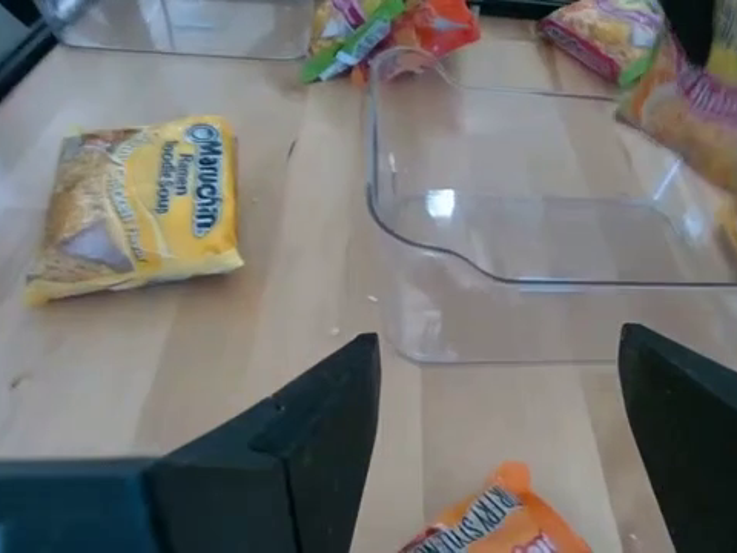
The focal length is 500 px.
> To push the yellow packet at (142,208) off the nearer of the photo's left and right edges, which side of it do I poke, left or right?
right
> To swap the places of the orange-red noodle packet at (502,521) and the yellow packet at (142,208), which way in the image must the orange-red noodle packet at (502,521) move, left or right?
left
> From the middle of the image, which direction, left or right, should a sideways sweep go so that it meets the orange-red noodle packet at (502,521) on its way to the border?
right
